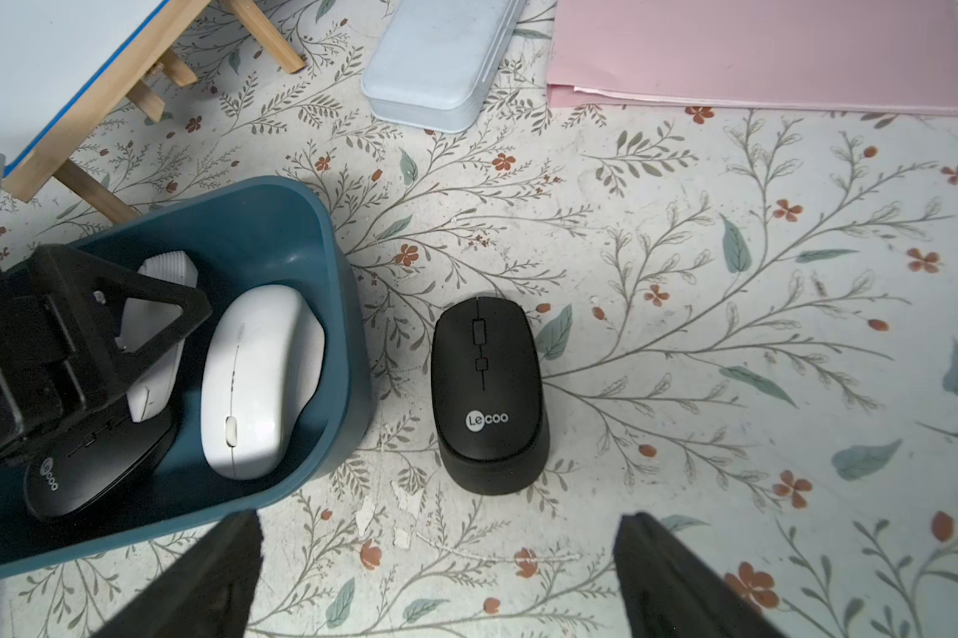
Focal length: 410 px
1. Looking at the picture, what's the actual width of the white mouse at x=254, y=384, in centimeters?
Approx. 6.3cm.
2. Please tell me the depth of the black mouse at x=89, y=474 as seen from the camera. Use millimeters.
Approx. 235mm.
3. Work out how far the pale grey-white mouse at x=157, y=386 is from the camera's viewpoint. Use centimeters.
Approx. 21.8cm.
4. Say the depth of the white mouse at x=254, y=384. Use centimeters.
Approx. 23.1cm.
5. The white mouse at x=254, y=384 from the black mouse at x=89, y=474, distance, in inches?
Approx. 4.3in.
